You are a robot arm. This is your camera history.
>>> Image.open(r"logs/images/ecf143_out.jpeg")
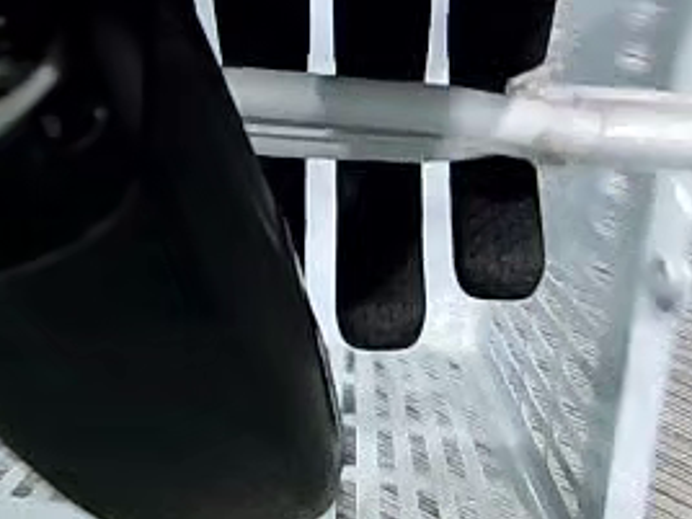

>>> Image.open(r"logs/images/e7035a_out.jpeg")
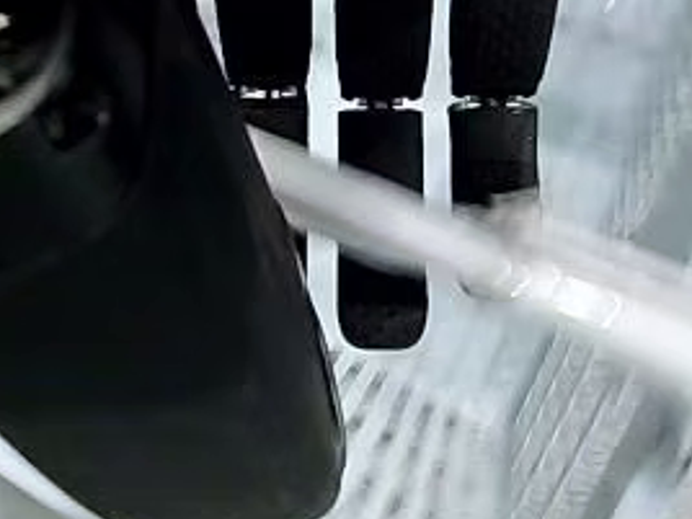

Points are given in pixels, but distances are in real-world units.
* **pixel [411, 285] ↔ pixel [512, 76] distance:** 36 millimeters
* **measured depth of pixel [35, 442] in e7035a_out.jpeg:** 66 millimeters
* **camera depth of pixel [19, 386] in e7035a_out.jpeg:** 60 millimeters
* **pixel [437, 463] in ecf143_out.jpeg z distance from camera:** 324 millimeters
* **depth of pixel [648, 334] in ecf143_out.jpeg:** 239 millimeters
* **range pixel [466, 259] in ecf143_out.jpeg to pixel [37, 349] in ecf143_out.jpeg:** 90 millimeters
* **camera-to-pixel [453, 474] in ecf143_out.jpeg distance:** 318 millimeters
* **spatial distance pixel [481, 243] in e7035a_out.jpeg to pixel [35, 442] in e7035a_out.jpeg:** 71 millimeters
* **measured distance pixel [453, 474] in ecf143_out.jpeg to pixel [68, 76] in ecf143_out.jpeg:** 290 millimeters
